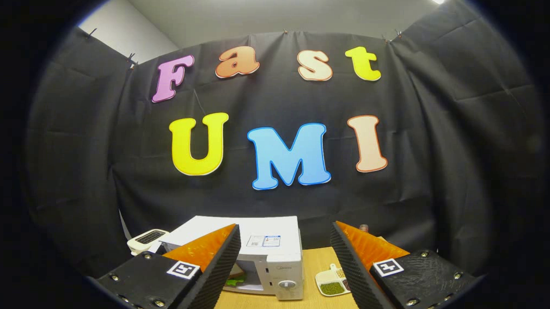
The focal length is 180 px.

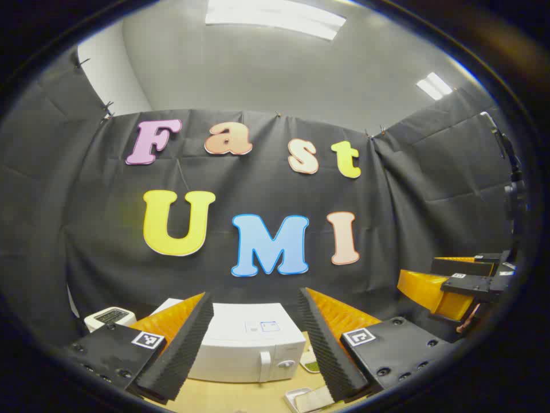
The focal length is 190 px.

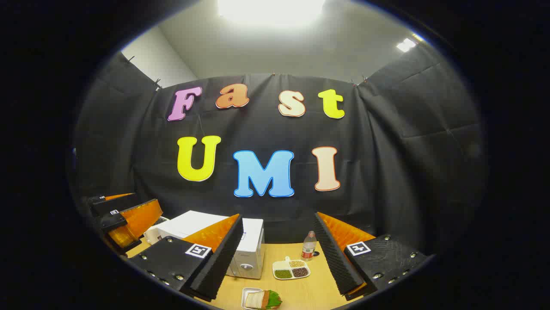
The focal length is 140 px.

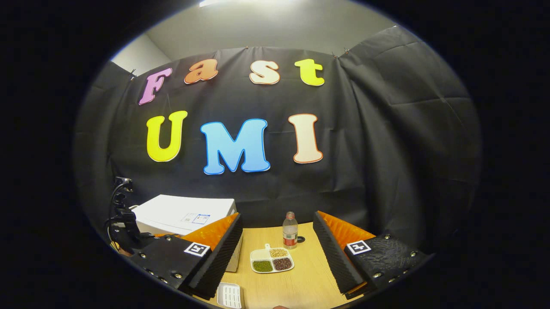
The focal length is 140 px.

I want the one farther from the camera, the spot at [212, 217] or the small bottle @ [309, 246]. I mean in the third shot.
the spot at [212, 217]
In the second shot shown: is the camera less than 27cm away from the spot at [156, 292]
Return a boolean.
false
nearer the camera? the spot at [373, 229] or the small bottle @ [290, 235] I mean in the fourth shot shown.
the small bottle @ [290, 235]
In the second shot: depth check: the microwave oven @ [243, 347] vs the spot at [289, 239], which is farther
the spot at [289, 239]
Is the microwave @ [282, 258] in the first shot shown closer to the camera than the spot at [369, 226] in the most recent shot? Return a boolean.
true
